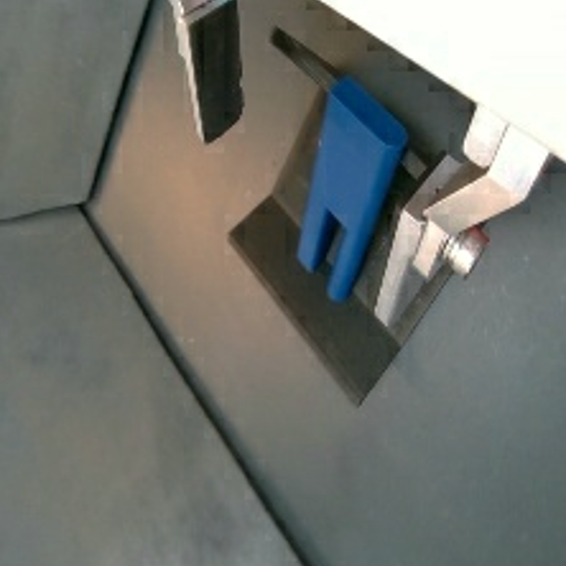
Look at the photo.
Guess how far pixel (253, 220) is from the lens. [centimeters] Answer in JSON. -> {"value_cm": 27.5}
Guess how far pixel (536, 363) is from the lens. [centimeters] Answer in JSON. -> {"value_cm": 21.7}
Guess how far pixel (253, 439) is from the lens. [centimeters] Answer in JSON. -> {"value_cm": 32.4}
Guess how far pixel (485, 396) is from the lens. [centimeters] Answer in JSON. -> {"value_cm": 23.2}
Guess how far pixel (478, 39) is from the lens. [centimeters] Answer in JSON. -> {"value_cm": 6.4}
Guess how far pixel (447, 529) is from the lens. [centimeters] Answer in JSON. -> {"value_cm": 25.1}
How far does pixel (368, 437) lie from the point of view of this shot? [centimeters] Answer in JSON. -> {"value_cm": 27.2}
